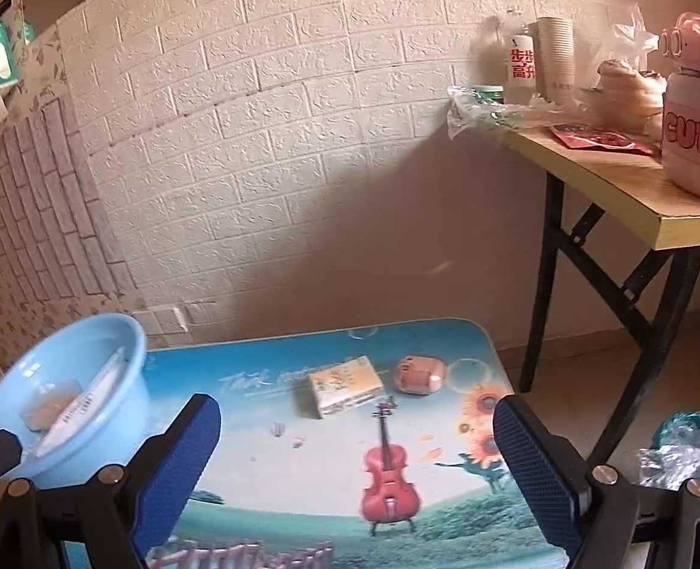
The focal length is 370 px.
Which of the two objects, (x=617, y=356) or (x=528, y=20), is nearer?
(x=528, y=20)

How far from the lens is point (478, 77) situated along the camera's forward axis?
0.631 m

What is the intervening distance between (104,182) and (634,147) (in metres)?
1.060

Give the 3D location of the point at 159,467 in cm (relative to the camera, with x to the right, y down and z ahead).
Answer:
(-4.5, 4.3, 7.1)

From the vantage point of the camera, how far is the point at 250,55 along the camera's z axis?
0.624 metres

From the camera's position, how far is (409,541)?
0.708 ft

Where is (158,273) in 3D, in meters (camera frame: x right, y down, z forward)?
(-0.517, -0.031, 0.904)

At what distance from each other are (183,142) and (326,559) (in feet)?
2.639

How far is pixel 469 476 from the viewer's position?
254mm

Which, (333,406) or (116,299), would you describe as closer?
(333,406)

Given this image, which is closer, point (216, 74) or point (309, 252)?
point (216, 74)

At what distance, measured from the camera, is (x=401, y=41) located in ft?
1.981

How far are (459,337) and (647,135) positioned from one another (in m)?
0.370

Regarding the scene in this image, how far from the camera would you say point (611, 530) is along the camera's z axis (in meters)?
0.045

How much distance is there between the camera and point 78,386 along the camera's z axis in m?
0.370

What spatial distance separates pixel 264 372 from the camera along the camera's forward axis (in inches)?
15.94

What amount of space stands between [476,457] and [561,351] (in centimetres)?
91.0

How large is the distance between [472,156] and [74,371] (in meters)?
0.811

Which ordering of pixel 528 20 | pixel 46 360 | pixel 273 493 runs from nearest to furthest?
pixel 273 493 → pixel 46 360 → pixel 528 20

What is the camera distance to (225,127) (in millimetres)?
707

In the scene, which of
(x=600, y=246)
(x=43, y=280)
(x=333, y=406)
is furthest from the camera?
(x=43, y=280)

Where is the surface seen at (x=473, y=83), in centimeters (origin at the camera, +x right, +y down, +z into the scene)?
(24.8, -41.0, 63.9)

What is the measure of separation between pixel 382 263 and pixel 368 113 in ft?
1.139
